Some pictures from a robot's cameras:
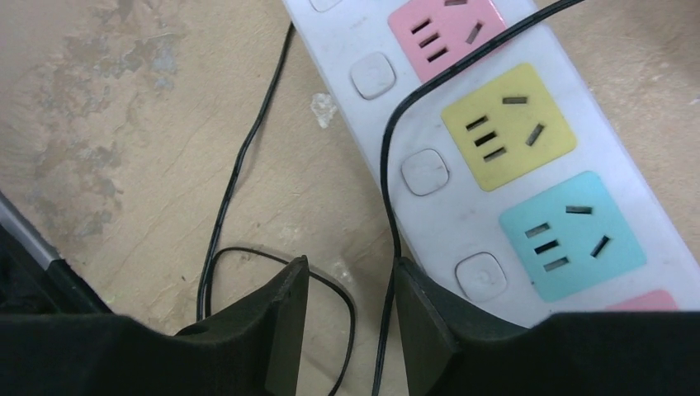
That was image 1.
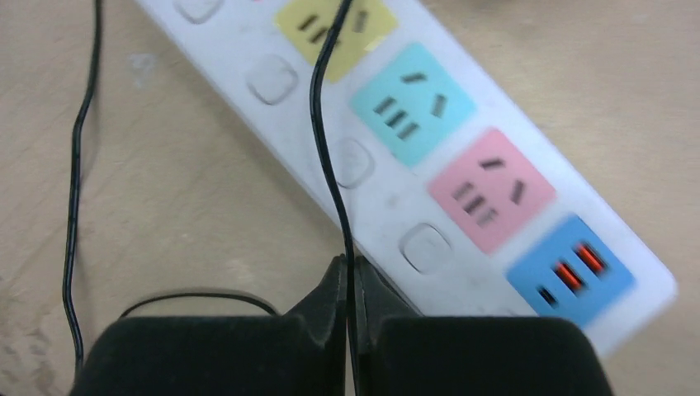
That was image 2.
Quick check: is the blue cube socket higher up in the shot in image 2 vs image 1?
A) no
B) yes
B) yes
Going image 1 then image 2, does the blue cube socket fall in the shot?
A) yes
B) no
B) no
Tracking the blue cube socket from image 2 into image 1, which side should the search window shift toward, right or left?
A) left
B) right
B) right
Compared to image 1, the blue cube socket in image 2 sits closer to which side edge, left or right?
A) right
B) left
B) left
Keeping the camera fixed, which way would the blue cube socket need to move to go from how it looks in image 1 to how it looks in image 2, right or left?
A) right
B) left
B) left
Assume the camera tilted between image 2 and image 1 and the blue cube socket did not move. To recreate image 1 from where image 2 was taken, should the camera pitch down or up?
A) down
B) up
B) up
